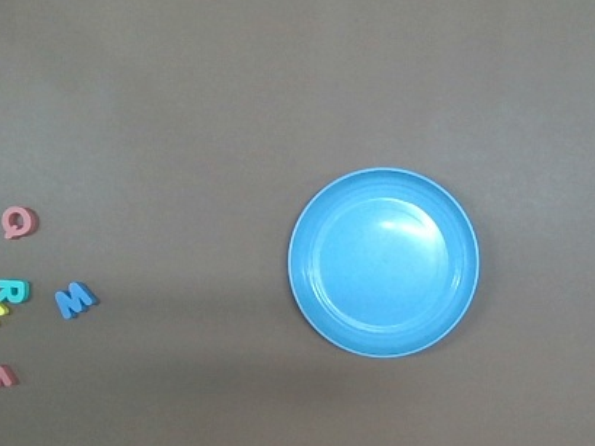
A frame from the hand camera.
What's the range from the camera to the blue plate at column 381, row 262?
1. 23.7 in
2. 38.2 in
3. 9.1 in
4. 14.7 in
1
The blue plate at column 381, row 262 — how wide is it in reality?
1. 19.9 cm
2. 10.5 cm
1
